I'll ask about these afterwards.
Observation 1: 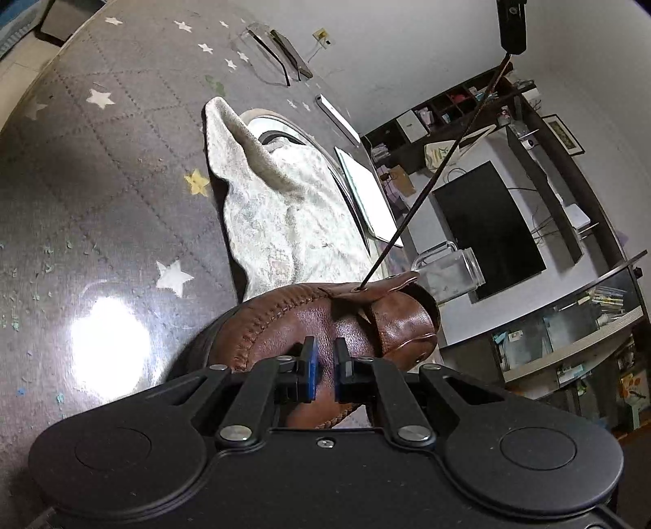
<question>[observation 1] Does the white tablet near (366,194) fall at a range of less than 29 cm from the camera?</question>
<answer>no</answer>
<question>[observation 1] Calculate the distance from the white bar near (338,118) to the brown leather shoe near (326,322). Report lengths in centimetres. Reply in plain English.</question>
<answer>distance from the white bar near (338,118) to the brown leather shoe near (326,322) is roughly 56.9 cm</answer>
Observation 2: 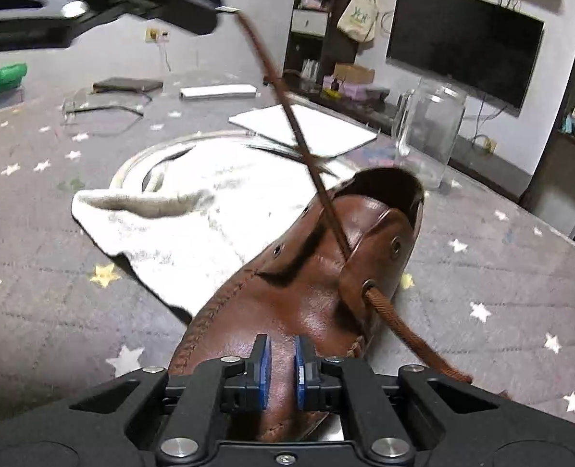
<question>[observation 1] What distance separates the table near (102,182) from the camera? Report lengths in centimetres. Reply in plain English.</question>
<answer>Seen from the camera, the table near (102,182) lies at a depth of 14.0 cm.</answer>
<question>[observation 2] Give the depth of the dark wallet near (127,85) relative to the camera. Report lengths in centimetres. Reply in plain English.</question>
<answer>The distance from the camera to the dark wallet near (127,85) is 67.8 cm.</answer>
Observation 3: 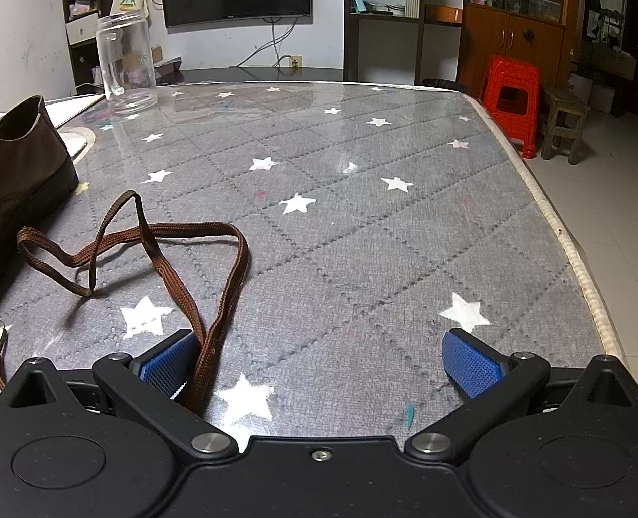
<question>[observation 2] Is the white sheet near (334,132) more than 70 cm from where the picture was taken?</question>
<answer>no</answer>
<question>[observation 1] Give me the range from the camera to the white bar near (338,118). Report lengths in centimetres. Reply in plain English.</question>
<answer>In camera coordinates, the white bar near (338,118) has a depth of 61.1 cm.</answer>
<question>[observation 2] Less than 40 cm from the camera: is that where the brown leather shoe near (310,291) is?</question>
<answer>yes</answer>
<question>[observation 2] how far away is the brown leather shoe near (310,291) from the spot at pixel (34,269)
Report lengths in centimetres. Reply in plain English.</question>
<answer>A straight line from the spot at pixel (34,269) to the brown leather shoe near (310,291) would be 23.4 cm long.</answer>
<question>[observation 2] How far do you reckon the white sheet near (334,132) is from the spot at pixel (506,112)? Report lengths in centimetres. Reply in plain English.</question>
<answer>The direct distance between the white sheet near (334,132) and the spot at pixel (506,112) works out to 195.4 cm.</answer>
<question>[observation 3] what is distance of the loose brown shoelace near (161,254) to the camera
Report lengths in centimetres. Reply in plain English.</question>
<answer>Looking through the camera, the loose brown shoelace near (161,254) is about 21.3 cm away.</answer>
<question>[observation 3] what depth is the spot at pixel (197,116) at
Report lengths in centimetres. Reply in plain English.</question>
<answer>The depth of the spot at pixel (197,116) is 40.0 cm.</answer>
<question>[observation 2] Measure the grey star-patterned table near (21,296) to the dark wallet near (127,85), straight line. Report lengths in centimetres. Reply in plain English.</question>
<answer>The grey star-patterned table near (21,296) and the dark wallet near (127,85) are 60.5 cm apart.</answer>
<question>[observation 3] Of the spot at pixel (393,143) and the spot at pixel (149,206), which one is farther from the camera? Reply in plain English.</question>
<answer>Of the spot at pixel (149,206) and the spot at pixel (393,143), the more distant from the viewpoint is the spot at pixel (393,143).</answer>
